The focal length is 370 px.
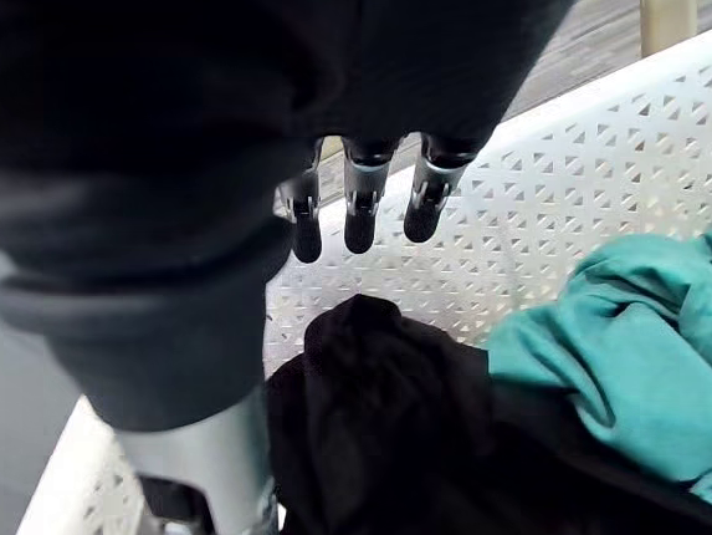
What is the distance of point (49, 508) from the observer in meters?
0.130

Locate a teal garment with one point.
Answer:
(623, 352)

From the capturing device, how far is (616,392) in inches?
5.63

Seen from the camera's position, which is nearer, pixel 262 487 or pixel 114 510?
pixel 262 487

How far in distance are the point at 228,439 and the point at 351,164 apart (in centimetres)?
8.3

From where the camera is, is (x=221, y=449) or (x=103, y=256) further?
(x=221, y=449)

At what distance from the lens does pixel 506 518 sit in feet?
0.464

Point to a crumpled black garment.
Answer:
(387, 427)

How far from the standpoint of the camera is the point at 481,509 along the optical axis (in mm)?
145

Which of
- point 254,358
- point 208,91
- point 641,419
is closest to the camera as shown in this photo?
point 208,91

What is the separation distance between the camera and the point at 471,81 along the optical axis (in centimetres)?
6.3

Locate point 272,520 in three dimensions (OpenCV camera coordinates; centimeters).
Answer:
(-1.9, 5.8, 8.2)

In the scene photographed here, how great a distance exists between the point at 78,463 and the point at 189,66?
174 mm

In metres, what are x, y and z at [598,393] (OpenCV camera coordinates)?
(0.098, 0.051, 0.149)

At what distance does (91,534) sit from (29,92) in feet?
0.565

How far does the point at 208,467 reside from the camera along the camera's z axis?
65 mm

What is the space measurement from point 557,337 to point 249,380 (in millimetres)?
152

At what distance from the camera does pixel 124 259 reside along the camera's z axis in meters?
0.046

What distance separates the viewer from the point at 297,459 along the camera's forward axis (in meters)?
0.166
